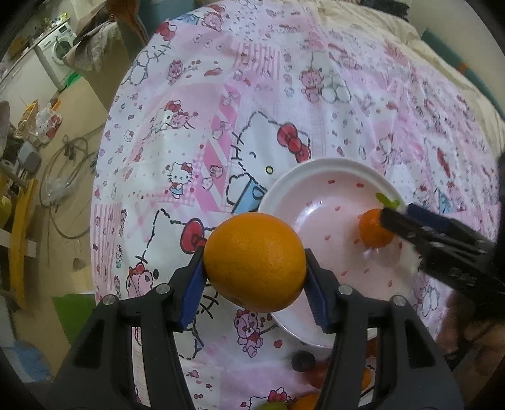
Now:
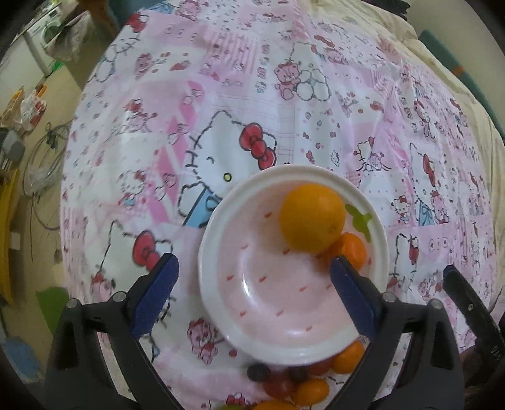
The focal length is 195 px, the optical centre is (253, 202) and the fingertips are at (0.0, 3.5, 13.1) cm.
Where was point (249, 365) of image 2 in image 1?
[294, 356]
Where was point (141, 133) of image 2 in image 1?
[184, 130]
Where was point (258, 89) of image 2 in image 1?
[287, 94]
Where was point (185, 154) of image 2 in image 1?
[230, 148]
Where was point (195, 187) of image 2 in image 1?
[242, 177]
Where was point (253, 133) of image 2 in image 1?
[288, 132]
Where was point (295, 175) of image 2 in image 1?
[331, 166]
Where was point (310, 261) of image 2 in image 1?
[348, 247]
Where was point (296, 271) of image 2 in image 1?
[336, 256]
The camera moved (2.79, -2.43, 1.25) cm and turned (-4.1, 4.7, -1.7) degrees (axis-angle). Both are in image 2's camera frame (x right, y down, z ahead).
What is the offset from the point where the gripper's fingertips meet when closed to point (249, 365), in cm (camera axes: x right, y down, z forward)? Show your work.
Same point in image 1: (294, 356)
Lens distortion: too large to triangulate
Depth by eye ≈ 14.5 cm
Right of the camera ≈ -0.4 cm
Down from the camera ≈ 16.5 cm
Offset = (right, down, depth) - fingertips = (-0.4, 16.5, 14.5) - (0.0, 3.5, 13.1) = (-0.4, 13.0, 1.4) cm
Between the fingers? no
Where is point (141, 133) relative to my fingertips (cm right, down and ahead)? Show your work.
Same point in image 1: (184, 130)
Lens distortion: too large to triangulate
Depth by eye ≈ 16.9 cm
Right of the camera ≈ -11.6 cm
Down from the camera ≈ -7.1 cm
Offset = (right, down, depth) - fingertips = (-11.6, -7.1, 16.9) - (0.0, 3.5, 13.1) = (-11.6, -10.6, 3.8) cm
Between the fingers? no
